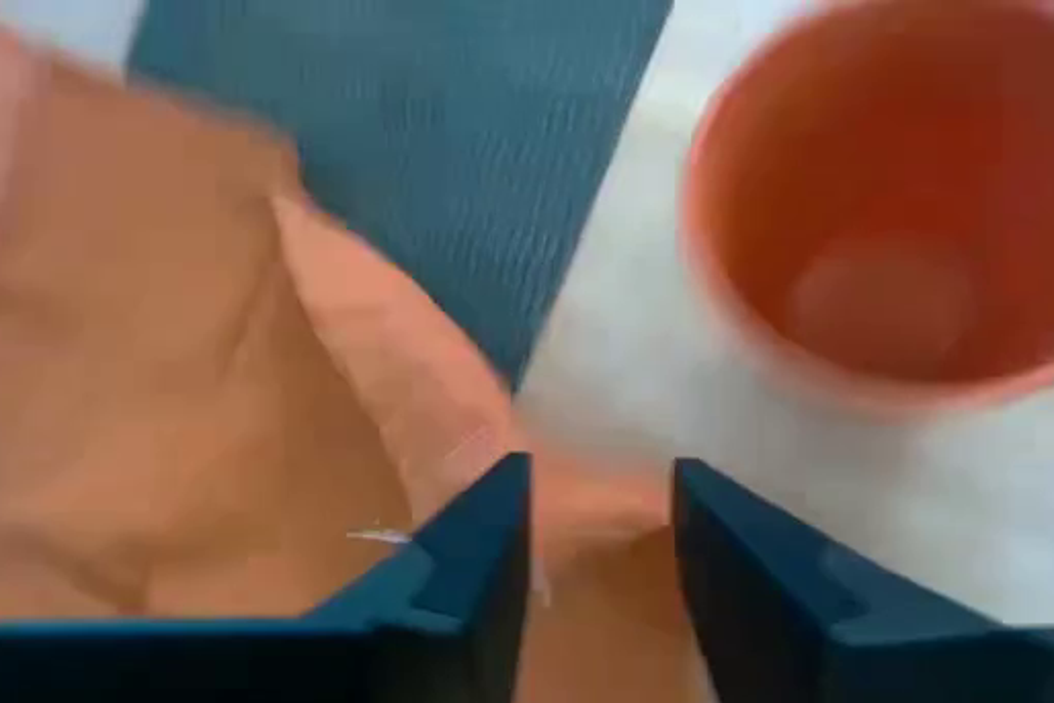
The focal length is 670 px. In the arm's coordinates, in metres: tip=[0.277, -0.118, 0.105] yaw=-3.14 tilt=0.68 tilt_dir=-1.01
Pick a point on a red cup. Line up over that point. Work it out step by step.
Red cup: at (852, 228)
Where the gripper would land: (714, 498)
Error right in the image ≈ 0.045 m
Error up in the image ≈ 0.078 m
Image right, in the arm's axes = (cos(yaw), sin(yaw)) = (cos(-3.14), sin(-3.14)) = (-1.000, -0.002)
Image up, in the arm's axes = (-sin(yaw), cos(yaw)) = (0.002, -1.000)
Move = error right · image right + error up · image up = 0.045 · (-1.000, -0.002) + 0.078 · (0.002, -1.000) = (-0.045, -0.078) m
Target = tip + move = (0.277, -0.118) + (-0.045, -0.078) = (0.232, -0.196) m
Distance to move = √((-0.045)² + (-0.078)²) = 0.090 m
Lined up to begin with (within 0.02 m)? 0.090 ≥ 0.02, so no
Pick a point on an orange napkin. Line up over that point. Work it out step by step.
Orange napkin: at (212, 402)
Where the gripper would land: (714, 498)
Error right in the image ≈ -0.200 m
Error up in the image ≈ 0.039 m
Image right, in the arm's axes = (cos(yaw), sin(yaw)) = (cos(-3.14), sin(-3.14)) = (-1.000, -0.002)
Image up, in the arm's axes = (-sin(yaw), cos(yaw)) = (0.002, -1.000)
Move = error right · image right + error up · image up = -0.200 · (-1.000, -0.002) + 0.039 · (0.002, -1.000) = (0.200, -0.039) m
Target = tip + move = (0.277, -0.118) + (0.200, -0.039) = (0.477, -0.157) m
Distance to move = √(0.200² + (-0.039)²) = 0.204 m
Lined up to begin with (within 0.02 m)? 0.204 ≥ 0.02, so no
